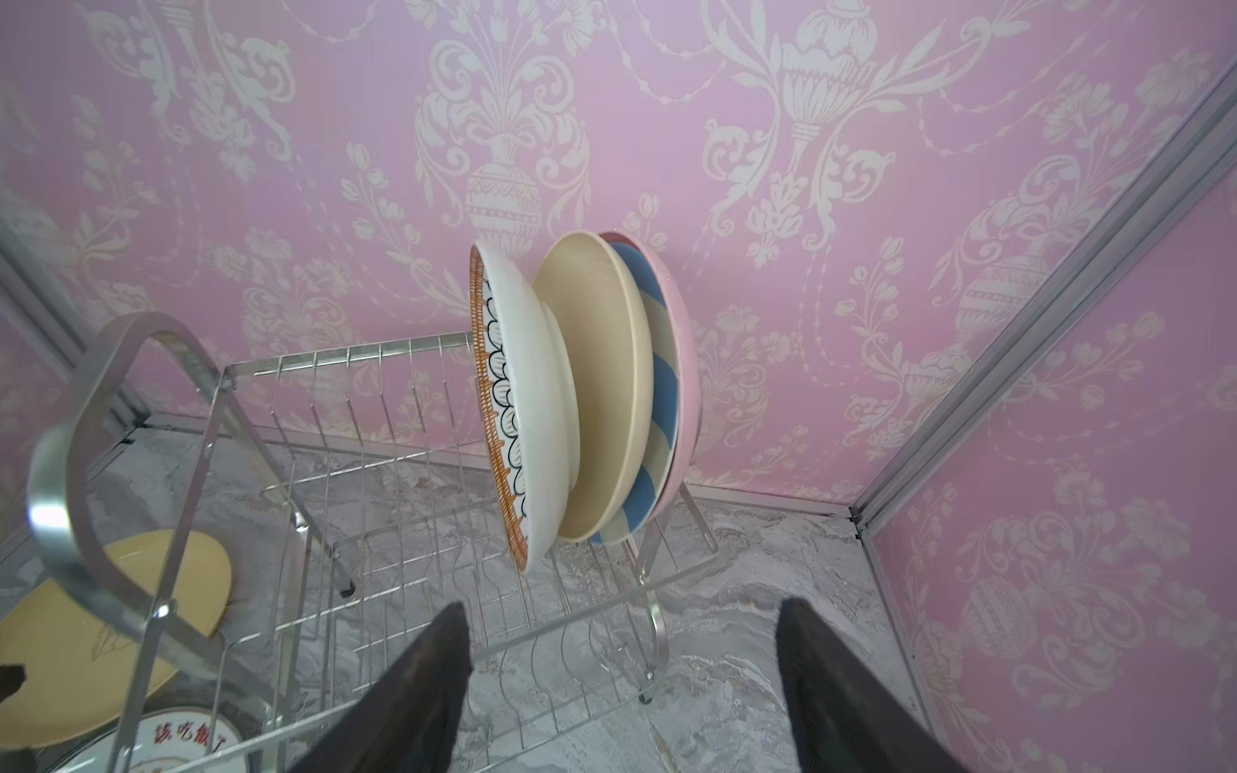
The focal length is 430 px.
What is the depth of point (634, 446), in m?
0.227
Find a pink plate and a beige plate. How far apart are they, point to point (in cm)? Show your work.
Pink plate: at (685, 342), depth ≈ 23.9 cm
Beige plate: at (586, 288), depth ≈ 28.4 cm
Offset in the image plane ≈ 6.8 cm
Depth offset = 28.4 − 23.9 = 4.5 cm
Distance = √(offset in the image plane² + depth offset²) = √(6.8² + 4.5²) = 8.2 cm
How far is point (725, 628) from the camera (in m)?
0.570
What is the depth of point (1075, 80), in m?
0.360
